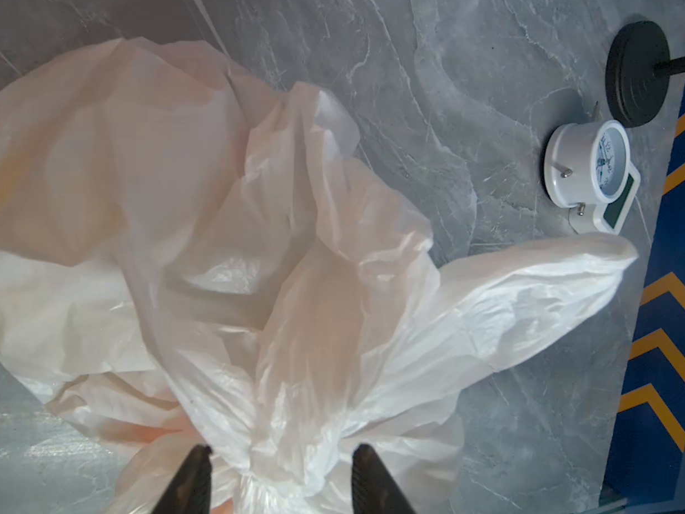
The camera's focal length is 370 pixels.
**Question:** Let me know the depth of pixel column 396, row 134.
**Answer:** Maybe 344 mm.

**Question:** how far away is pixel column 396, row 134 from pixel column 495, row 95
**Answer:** 131 mm or so.

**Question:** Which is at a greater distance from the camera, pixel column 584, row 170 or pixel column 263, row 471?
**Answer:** Pixel column 584, row 170, by depth.

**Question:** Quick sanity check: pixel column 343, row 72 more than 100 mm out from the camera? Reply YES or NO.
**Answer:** YES

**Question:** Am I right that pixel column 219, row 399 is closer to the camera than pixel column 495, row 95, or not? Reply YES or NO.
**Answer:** YES

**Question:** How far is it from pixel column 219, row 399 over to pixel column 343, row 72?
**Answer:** About 265 mm apart.

